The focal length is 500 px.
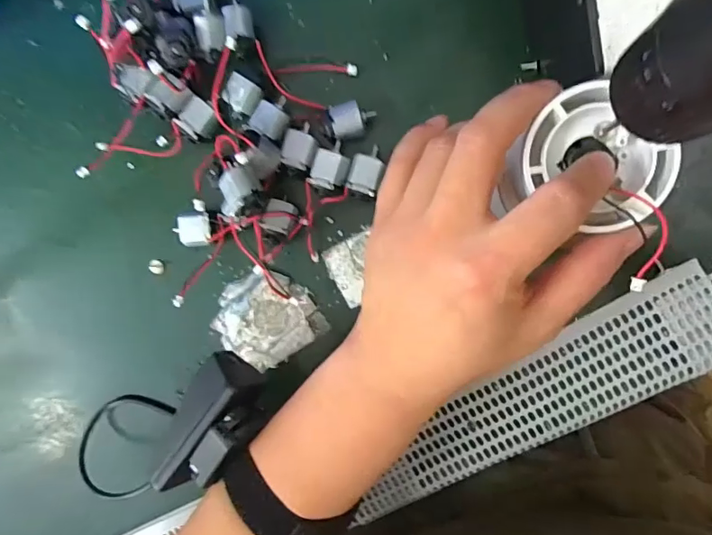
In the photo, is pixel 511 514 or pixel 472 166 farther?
pixel 511 514

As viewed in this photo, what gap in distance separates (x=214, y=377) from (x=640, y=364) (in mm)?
220

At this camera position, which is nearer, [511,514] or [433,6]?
[433,6]

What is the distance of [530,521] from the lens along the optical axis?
0.959ft

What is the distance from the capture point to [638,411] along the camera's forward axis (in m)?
0.344

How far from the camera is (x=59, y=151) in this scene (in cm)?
29.5

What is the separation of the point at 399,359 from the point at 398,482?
0.118m

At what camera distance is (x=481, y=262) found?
169 millimetres

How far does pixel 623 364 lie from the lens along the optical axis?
0.269 metres

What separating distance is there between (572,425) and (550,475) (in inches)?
1.73

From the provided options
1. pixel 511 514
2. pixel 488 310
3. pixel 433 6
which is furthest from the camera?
pixel 511 514

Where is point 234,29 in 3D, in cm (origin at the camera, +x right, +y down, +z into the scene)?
(-6.4, -12.4, 26.4)

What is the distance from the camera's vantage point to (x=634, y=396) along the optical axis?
10.50 inches

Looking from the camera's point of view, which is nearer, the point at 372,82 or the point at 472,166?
the point at 472,166

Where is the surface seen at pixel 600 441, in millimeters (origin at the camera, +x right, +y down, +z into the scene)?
(149, 107, 308)

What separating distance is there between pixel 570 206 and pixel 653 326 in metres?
0.143

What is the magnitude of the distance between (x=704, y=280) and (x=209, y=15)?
0.289 meters

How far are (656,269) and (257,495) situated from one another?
0.228m

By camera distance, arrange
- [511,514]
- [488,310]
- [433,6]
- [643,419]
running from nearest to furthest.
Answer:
[488,310] < [433,6] < [511,514] < [643,419]

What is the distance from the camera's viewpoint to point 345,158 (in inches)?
10.53

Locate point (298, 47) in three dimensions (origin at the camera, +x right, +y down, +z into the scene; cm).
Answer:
(-3.1, -11.9, 27.6)

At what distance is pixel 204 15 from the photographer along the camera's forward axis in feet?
0.859

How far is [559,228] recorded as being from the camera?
165 mm
